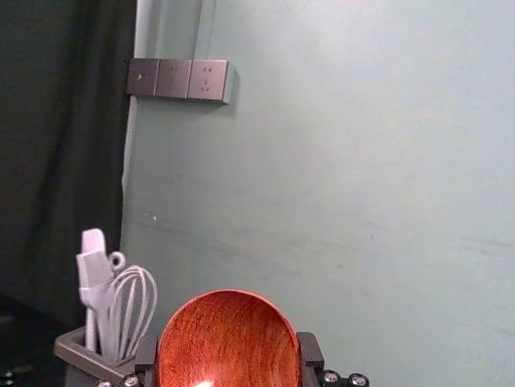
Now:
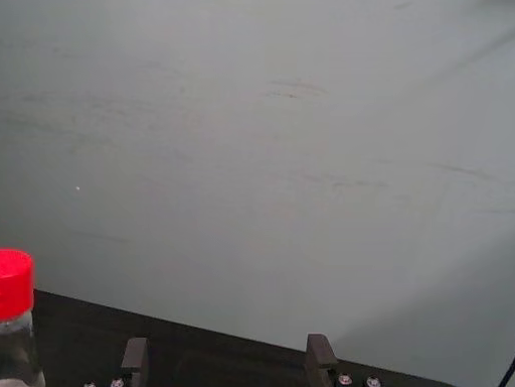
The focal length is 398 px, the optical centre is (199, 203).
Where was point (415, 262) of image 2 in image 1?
out of view
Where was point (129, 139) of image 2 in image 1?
[318, 274]
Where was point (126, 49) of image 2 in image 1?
[323, 201]
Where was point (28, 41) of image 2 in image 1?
[240, 189]
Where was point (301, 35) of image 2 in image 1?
[495, 199]
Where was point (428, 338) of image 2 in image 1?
out of view
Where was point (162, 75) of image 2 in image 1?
[354, 223]
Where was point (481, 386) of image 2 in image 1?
out of view
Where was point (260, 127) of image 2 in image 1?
[449, 277]
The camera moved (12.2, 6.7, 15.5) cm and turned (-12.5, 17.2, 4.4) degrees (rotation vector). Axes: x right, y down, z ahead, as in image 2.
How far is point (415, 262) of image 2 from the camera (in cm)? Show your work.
Same point in image 1: out of view, so can't triangulate
Depth ~ 69.2 cm
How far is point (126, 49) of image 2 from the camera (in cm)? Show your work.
Same point in image 1: (323, 201)
Lens distortion: small
Corrected for the turn = (323, 201) rotated by (12.5, -17.2, -4.4) degrees = (197, 109)
Parallax in x = 197 - 126 = 71 px
Pixels from centre = 197 - 199 = -2 px
Depth = (focal length * move right - pixels from centre * move ahead) / parallax = (398 * 12.2 - (-2) * 15.5) / 71 = (4855.6 - (-31)) / 71 = 4886.6 / 71 = 68.8 cm
